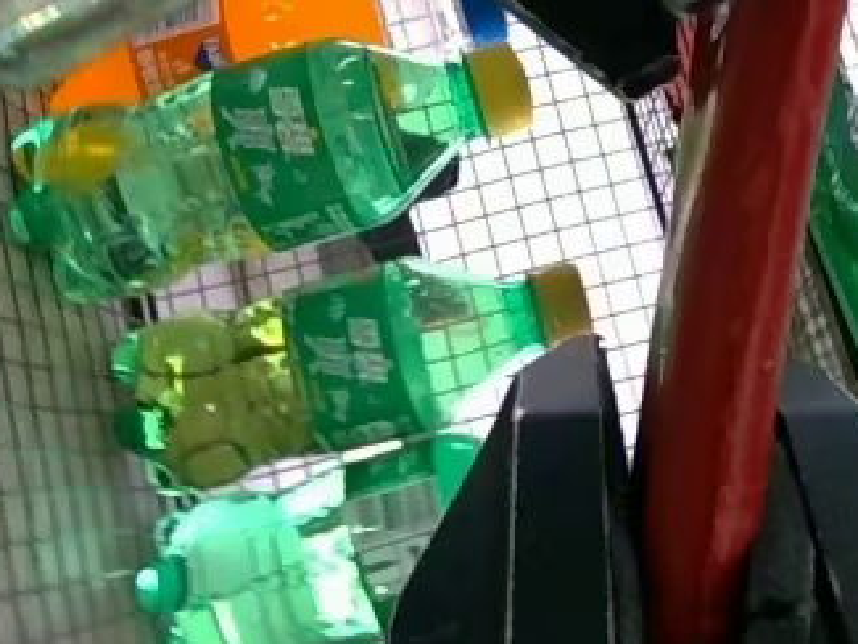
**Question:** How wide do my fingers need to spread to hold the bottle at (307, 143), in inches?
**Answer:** 2.2 in

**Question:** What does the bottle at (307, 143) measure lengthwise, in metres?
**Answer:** 0.163 m

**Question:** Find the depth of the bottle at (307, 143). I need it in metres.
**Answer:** 0.305 m

